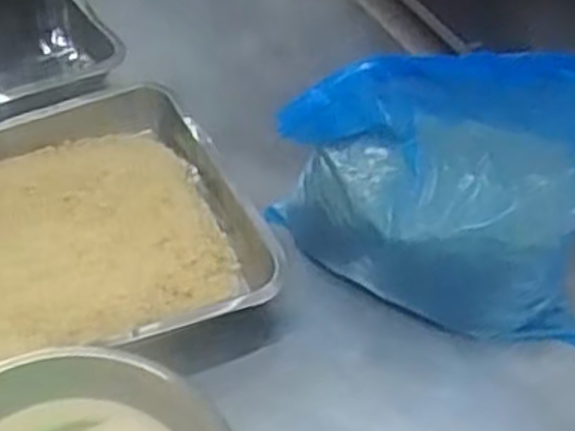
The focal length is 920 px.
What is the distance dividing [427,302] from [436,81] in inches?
7.26

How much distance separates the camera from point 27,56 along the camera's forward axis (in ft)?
3.206

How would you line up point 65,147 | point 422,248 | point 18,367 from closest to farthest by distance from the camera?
point 18,367 < point 422,248 < point 65,147

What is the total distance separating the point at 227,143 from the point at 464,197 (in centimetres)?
35.9

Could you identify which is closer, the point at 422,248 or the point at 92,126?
the point at 422,248

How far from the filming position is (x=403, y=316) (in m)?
0.790

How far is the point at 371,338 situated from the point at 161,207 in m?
0.212

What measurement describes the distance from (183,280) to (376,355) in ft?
0.567

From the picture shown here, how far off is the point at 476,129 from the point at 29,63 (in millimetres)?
507

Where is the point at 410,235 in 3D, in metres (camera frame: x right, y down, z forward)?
(0.093, 0.015, 0.709)

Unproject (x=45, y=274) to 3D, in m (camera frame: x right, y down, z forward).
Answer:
(-0.200, 0.049, 0.746)

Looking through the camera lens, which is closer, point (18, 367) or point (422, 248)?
point (18, 367)

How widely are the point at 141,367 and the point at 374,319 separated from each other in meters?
0.225

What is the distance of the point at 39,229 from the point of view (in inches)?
30.41

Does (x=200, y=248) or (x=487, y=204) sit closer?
(x=487, y=204)

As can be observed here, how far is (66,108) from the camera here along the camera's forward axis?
0.851 metres

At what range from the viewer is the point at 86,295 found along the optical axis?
0.724 meters

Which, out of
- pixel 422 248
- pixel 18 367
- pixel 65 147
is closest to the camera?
pixel 18 367

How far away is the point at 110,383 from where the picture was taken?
65.2cm

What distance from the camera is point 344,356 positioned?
77.0cm

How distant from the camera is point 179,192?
81.0cm

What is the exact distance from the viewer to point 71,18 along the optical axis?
983 mm

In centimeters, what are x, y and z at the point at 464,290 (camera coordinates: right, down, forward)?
(13.8, 5.9, 73.6)
